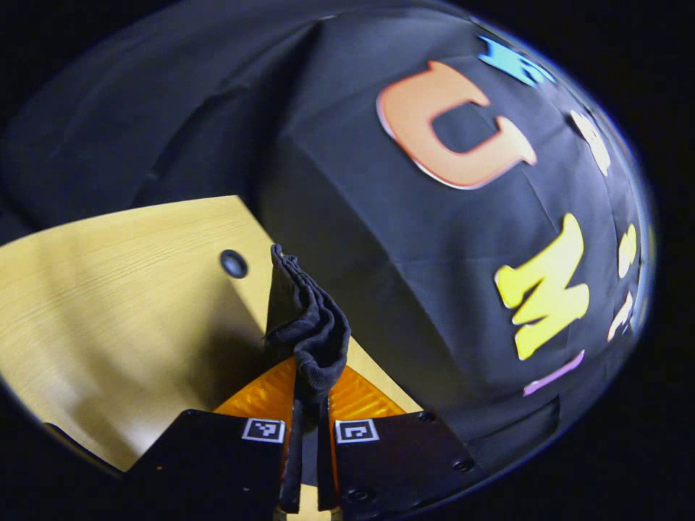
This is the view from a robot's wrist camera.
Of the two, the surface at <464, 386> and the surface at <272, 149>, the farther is the surface at <464, 386>.
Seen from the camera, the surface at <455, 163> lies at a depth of 357 mm.
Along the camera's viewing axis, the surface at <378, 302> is 447 mm out.
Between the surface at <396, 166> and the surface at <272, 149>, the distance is 232 mm.
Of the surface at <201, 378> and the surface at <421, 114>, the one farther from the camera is the surface at <421, 114>.
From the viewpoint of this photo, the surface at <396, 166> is 369 mm away.
